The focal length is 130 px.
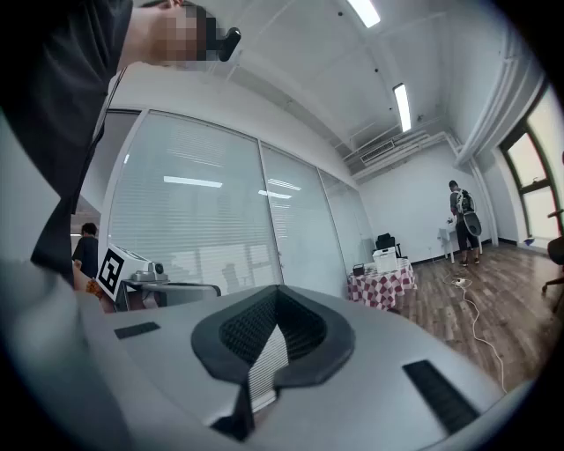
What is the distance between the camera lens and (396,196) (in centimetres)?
286.9

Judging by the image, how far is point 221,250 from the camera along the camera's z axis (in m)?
0.810

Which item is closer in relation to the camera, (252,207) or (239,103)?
(252,207)

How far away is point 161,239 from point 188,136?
849mm

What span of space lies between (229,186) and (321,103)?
231.9cm

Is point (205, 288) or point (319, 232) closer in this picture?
point (205, 288)

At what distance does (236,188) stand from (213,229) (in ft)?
1.271

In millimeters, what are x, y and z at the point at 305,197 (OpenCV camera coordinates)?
(304, -301, 1572)

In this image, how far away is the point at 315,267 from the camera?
130.9 centimetres

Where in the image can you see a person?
(462, 219)

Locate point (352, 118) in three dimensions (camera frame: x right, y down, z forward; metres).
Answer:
(1.500, -2.175, 2.160)

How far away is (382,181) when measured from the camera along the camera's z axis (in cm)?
314.9

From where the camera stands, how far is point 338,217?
202.2 cm

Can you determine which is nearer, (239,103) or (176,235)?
(176,235)

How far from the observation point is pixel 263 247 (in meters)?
1.008

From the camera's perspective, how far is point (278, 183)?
1338mm

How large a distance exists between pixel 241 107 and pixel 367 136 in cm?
301.3

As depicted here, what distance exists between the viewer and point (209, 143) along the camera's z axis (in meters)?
0.966
